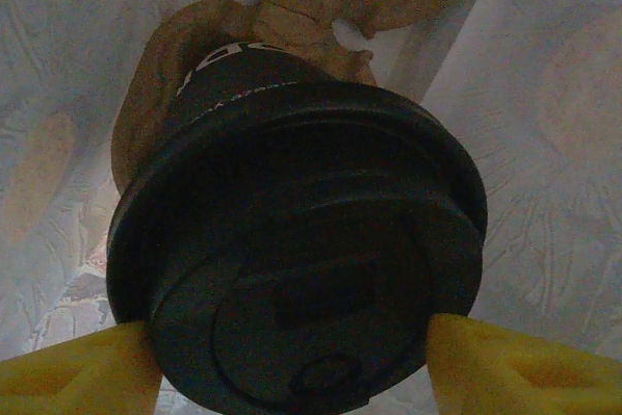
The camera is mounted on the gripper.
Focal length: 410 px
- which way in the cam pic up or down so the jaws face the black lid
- up
